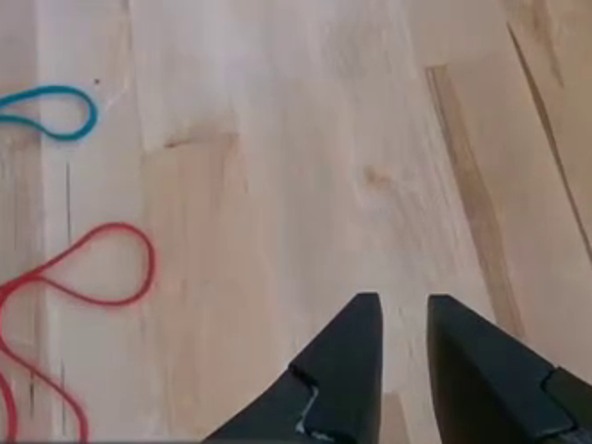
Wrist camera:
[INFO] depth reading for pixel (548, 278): 223 millimetres.
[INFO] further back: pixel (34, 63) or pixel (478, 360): Pixel (34, 63).
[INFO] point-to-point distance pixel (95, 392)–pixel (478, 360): 195 millimetres.
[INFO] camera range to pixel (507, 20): 263 millimetres.
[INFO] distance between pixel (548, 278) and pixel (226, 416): 137 millimetres.
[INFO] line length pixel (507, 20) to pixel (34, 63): 224 millimetres.
